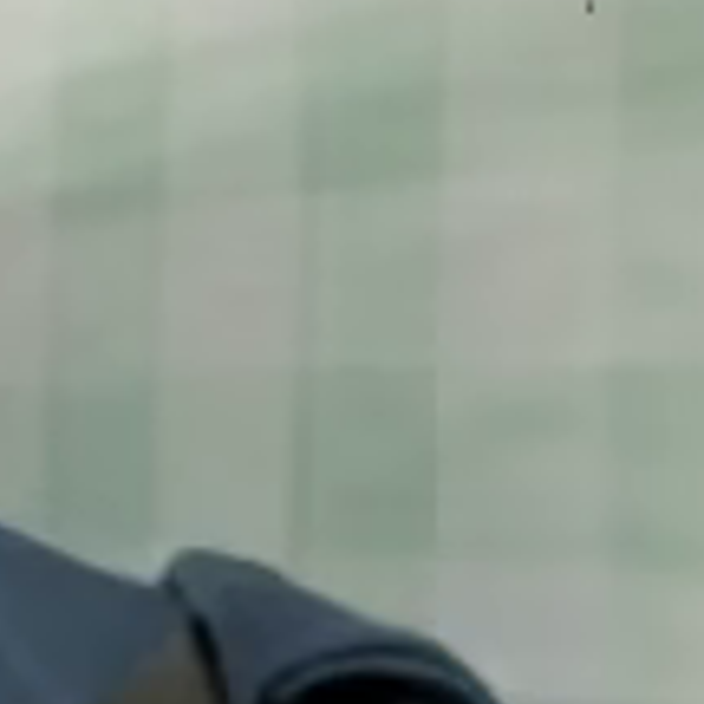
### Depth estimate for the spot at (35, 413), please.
38.1 cm.

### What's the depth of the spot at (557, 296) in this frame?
30.6 cm.

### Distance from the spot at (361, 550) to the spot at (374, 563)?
0.4 cm.

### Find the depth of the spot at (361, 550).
32.8 cm.

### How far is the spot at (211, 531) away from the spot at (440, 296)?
8.0 cm.

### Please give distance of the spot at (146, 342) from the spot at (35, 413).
4.0 cm.

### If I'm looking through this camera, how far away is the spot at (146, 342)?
36.3 cm.

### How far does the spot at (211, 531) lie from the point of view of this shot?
34.9 cm.

